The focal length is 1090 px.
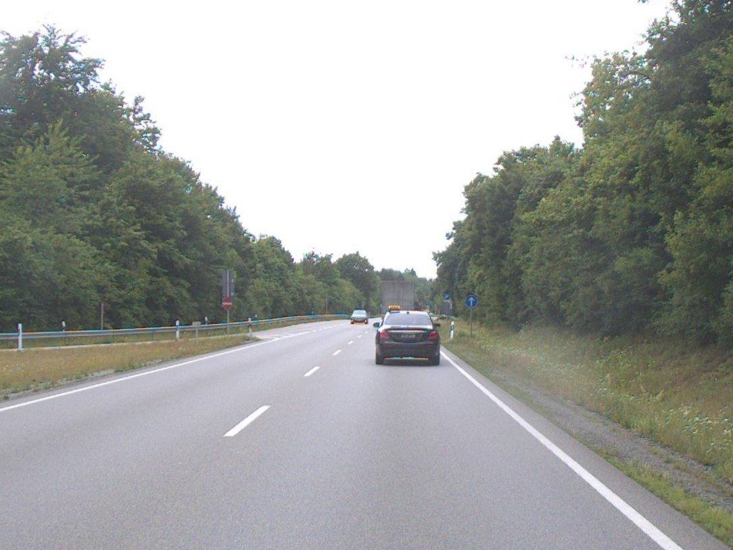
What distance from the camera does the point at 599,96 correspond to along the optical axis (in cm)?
2741

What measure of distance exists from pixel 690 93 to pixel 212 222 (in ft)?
194

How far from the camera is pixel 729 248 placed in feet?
72.6

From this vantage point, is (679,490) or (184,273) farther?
(184,273)

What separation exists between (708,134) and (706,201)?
1349 millimetres

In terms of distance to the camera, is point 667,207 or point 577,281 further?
point 577,281

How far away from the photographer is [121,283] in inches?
2699

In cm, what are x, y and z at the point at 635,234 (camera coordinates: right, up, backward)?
(747, 108, -3006)

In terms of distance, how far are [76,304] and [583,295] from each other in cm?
3748

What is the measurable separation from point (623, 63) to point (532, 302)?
979 inches

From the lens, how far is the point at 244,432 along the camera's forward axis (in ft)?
45.2

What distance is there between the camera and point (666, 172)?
1109 inches

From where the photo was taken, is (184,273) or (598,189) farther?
(184,273)

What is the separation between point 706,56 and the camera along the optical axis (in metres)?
22.2

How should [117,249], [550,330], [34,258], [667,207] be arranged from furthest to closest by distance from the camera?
1. [117,249]
2. [34,258]
3. [550,330]
4. [667,207]

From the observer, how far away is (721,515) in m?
8.02

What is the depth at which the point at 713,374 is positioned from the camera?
73.2 feet

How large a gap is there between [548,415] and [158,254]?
58.1m

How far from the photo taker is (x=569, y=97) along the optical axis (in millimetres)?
27913

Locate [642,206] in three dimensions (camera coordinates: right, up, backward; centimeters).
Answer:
(733, 173, -2882)

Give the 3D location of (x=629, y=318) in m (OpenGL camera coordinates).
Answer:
(8.07, -1.27, -33.22)

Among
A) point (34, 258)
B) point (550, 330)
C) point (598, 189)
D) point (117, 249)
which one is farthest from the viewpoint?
point (117, 249)

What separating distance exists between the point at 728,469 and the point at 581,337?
29.6 meters
